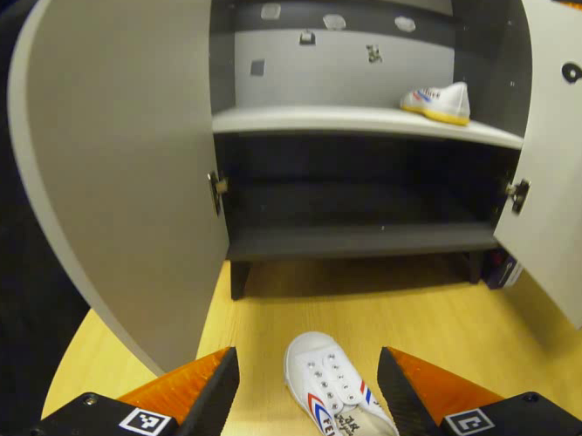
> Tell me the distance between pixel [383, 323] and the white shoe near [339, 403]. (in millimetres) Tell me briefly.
I get 187 millimeters.
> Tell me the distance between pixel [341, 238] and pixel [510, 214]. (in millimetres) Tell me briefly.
I get 285 millimeters.
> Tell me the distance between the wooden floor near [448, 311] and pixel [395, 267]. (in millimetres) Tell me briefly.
I get 148 millimeters.
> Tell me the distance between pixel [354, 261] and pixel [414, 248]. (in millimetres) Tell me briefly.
I get 165 millimeters.
